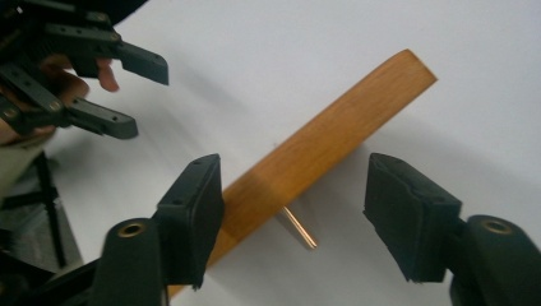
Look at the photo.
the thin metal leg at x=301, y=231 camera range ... 212mm
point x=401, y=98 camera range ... 110mm
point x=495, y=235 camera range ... 60mm
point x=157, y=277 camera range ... 52mm
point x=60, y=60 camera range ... 237mm
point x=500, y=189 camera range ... 183mm
